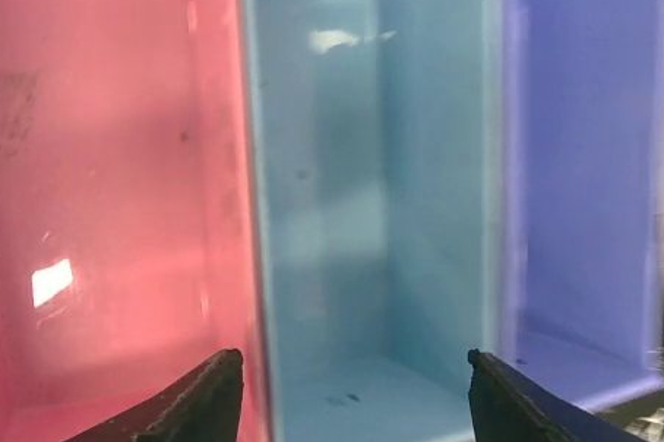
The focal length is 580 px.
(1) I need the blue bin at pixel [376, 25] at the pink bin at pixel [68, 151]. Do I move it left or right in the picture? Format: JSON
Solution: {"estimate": "left"}
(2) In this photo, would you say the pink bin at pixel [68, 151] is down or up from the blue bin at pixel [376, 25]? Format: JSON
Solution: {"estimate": "down"}
